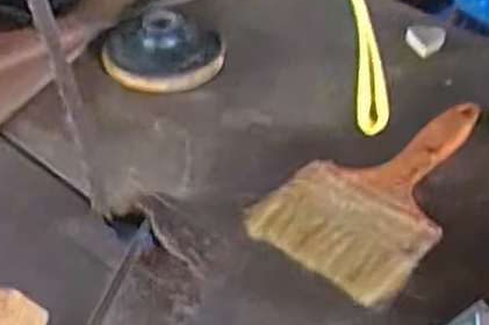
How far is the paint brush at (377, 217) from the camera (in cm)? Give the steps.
Edges: (244, 218), (474, 126)
Real span across the view ~ 15.1 cm
Span in pixels = sqrt((474 - 244)**2 + (218 - 126)**2) = 248 px
Focal length ~ 730 px
Depth = focal length * real span / span in pixels = 730 * 15.1 / 248 = 44.4 cm
